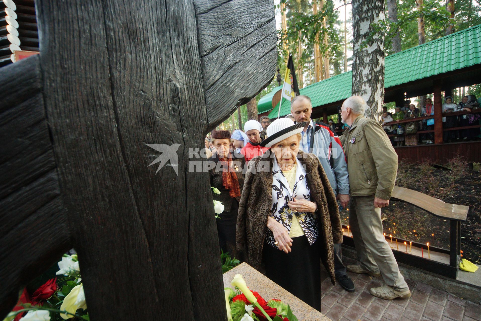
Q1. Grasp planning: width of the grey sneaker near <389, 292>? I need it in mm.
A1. 96 mm

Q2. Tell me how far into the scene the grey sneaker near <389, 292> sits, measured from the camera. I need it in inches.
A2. 76.6 in

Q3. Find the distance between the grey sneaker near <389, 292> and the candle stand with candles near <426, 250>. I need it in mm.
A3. 532 mm

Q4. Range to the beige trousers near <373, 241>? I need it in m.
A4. 2.001 m

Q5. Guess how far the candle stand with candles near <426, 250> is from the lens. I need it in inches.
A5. 85.1 in

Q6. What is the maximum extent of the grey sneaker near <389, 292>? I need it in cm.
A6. 30.6 cm

